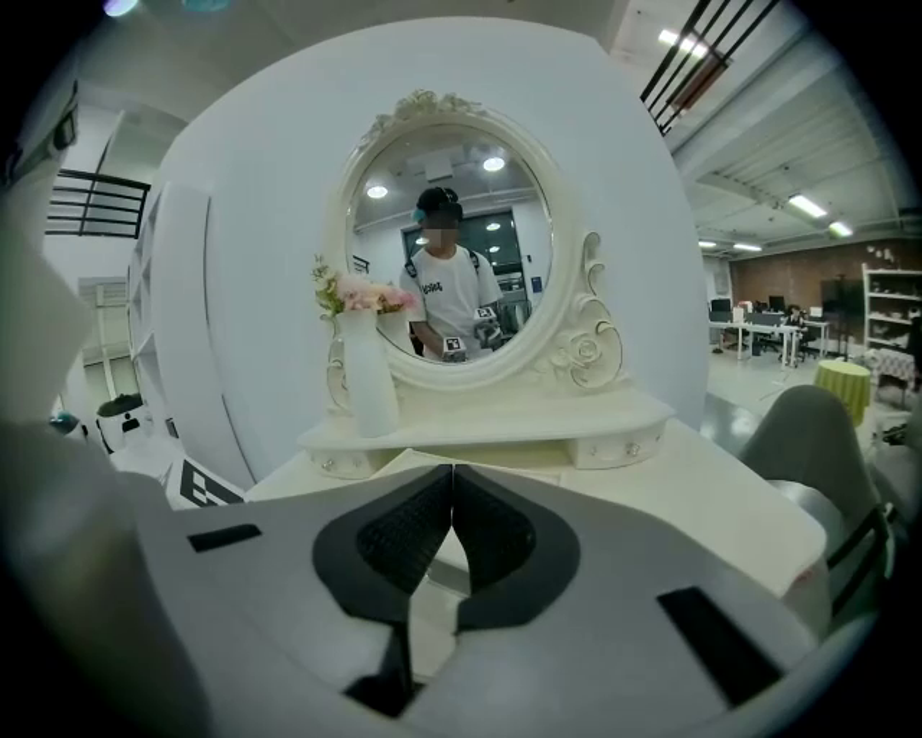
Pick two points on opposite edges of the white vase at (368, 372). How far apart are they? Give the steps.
Real span ~ 8.0 cm
Edge pixels: (346, 376), (388, 369)
Span in the image = sqrt((388 - 346)**2 + (376 - 369)**2) = 43 px
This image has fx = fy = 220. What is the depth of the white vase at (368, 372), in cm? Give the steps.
Distance = focal length * real span / span in the image = 220 * 8.0 / 43 = 40.9 cm
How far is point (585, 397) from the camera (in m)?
0.395
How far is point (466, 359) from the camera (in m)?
0.448
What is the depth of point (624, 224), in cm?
33.0
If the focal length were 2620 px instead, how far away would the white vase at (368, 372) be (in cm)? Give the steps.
Distance = focal length * real span / span in the image = 2620 * 8.0 / 43 = 487.4 cm
